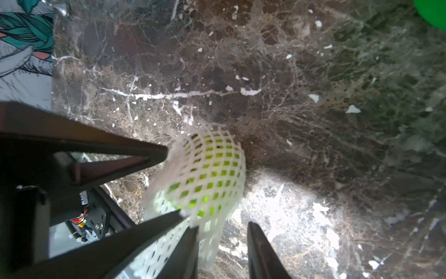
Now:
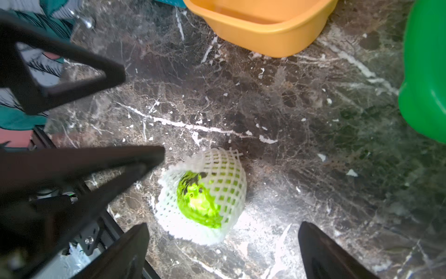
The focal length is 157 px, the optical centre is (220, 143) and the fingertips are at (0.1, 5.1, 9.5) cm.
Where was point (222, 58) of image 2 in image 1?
[192, 7]
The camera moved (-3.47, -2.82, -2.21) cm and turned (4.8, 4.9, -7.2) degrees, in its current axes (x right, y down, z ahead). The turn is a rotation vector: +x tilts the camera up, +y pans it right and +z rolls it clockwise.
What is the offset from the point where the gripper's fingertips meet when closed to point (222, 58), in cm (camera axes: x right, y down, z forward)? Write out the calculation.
In image 1: (192, 7)
Lens distortion: small
With the camera's turn undone = (192, 7) rotated by (-4.8, -4.9, 7.2) degrees = (196, 24)
Shift in y = 24 - 58 = -34 px
Pixels from centre = 24 - 143 = -119 px
Depth = (focal length × move down - pixels from centre × move ahead) / shift = (157 × (-2.82) - (-119) × (-2.21)) / (-34) = (-442.74 - 262.99) / (-34) = -705.73 / (-34) = 20.8 cm
Right of the camera ≈ 0.3 cm
Down from the camera ≈ -10.5 cm
Offset = (right, down, depth) - fingertips = (0.3, -10.5, 20.8) - (0.1, 5.1, 9.5) = (0.2, -15.6, 11.3) cm
Between the fingers? no
